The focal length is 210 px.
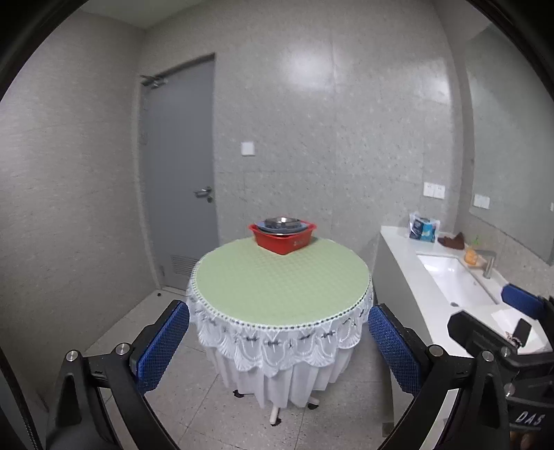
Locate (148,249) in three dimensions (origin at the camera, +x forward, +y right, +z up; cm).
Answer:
(172.0, -118.6, -12.4)

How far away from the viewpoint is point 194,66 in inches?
43.03

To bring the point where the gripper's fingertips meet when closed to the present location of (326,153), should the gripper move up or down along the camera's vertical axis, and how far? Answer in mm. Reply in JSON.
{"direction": "up", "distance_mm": 527}

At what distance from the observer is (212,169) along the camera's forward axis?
1349 mm

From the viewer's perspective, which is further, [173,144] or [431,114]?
[173,144]

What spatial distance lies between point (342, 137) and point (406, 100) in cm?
52.5

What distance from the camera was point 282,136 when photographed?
3.938ft

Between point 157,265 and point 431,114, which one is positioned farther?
point 157,265

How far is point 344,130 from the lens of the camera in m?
1.13

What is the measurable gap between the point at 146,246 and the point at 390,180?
2.01 meters

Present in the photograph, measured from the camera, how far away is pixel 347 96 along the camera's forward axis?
1.05 metres

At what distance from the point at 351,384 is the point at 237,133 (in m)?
1.68

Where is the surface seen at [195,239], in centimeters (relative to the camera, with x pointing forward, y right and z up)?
(157.9, -64.0, -2.7)

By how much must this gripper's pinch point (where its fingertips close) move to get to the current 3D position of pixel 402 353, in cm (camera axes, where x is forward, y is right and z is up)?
(-6.2, 5.1, -1.3)

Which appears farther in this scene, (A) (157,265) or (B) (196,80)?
(A) (157,265)

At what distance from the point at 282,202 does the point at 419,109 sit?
1.11m

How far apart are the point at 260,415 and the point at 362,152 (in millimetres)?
1579

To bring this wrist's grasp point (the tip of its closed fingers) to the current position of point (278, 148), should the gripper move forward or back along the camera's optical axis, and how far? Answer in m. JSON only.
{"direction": "forward", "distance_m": 1.100}

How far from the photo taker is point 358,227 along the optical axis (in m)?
1.32

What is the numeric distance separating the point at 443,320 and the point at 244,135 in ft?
4.43

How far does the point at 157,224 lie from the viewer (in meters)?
1.60

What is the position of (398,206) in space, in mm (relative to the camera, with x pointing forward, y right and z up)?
(1226, 769, 190)

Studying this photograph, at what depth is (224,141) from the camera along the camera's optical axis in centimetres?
125.5

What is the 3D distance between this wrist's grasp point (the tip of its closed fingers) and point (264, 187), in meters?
1.25

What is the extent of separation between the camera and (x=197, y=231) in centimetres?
154.8
